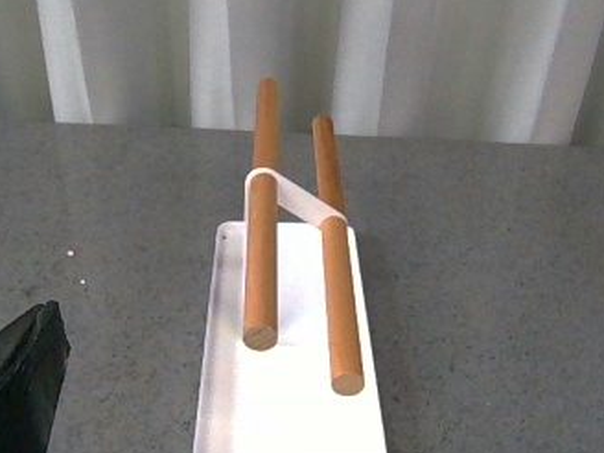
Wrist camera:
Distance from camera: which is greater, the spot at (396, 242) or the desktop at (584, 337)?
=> the spot at (396, 242)
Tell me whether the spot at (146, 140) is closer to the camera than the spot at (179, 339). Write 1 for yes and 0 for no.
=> 0
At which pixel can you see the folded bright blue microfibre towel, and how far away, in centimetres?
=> I can't tell, because I don't see any folded bright blue microfibre towel.
